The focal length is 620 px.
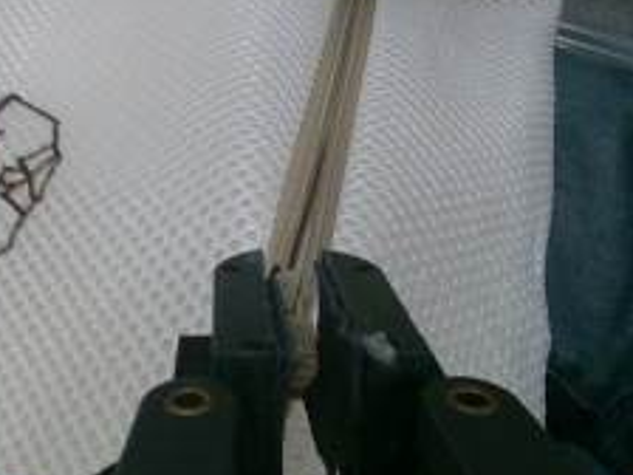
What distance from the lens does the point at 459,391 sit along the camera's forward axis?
74 mm

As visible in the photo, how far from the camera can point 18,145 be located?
0.556 ft

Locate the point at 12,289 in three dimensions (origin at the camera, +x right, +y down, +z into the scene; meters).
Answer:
(-0.078, 0.013, 0.148)

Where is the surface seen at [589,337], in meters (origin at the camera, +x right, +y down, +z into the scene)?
(0.113, 0.042, 0.270)

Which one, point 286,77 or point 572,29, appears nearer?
point 286,77

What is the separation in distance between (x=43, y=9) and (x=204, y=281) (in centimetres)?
11.3

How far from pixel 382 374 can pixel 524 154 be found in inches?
5.44

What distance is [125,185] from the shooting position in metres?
0.17

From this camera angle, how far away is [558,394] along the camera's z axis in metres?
0.28

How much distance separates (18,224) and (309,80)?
100mm

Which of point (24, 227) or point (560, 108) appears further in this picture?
point (560, 108)

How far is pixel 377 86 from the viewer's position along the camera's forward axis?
0.20m

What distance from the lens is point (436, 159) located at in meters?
0.19

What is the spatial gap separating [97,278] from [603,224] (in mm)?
214

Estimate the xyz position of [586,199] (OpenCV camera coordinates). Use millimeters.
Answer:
(114, -16, 278)

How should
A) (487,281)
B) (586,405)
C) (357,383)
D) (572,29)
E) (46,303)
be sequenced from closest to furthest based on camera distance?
(357,383)
(46,303)
(487,281)
(586,405)
(572,29)

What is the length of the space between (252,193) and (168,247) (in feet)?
0.10

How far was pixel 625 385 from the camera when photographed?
254 mm

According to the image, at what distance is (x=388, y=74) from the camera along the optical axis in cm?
20.1

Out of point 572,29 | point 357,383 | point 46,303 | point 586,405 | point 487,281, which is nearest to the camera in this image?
point 357,383

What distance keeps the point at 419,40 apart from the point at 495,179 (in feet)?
0.18

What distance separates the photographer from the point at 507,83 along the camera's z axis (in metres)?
0.21

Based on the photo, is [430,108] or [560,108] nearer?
[430,108]
